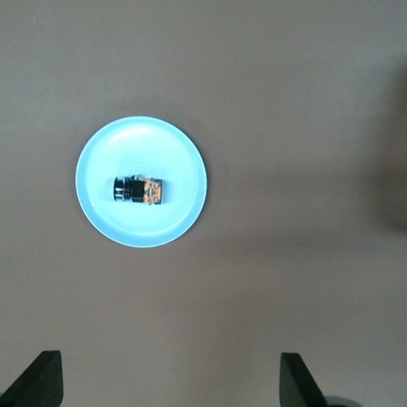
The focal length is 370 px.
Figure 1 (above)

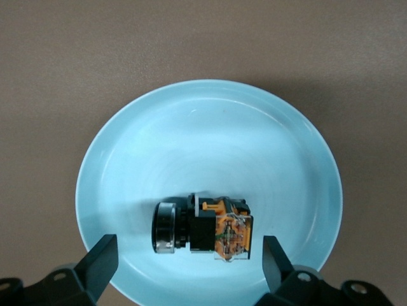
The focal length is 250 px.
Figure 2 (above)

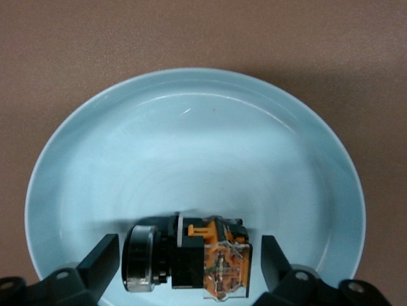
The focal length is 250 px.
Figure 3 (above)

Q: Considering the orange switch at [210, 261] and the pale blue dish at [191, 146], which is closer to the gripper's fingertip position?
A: orange switch
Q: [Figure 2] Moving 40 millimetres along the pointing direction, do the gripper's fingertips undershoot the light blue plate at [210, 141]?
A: no
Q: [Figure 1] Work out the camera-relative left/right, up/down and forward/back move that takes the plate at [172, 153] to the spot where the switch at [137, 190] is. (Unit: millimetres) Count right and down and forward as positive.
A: -47, 55, -15
